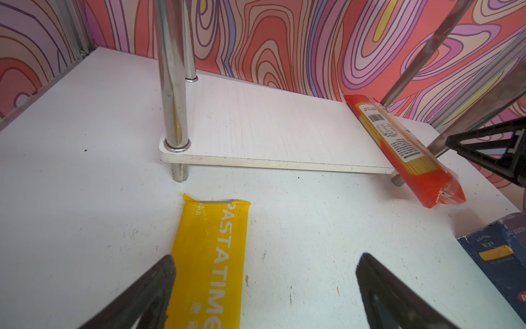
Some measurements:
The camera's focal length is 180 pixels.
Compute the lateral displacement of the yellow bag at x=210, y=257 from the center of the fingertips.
Left by 58 mm.
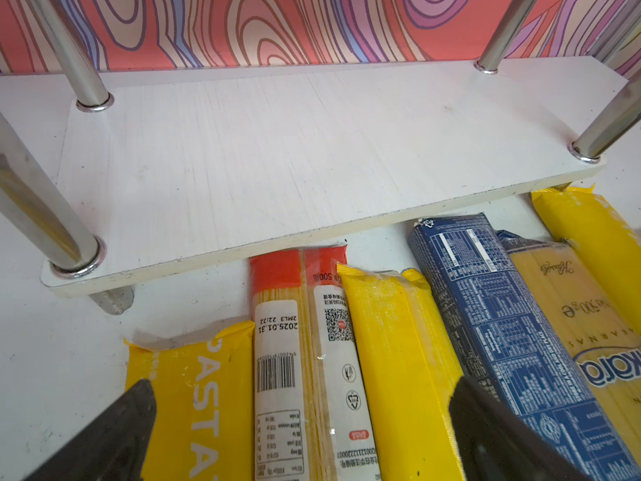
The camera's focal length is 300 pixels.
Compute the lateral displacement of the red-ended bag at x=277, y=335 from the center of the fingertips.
Left by 15 mm.
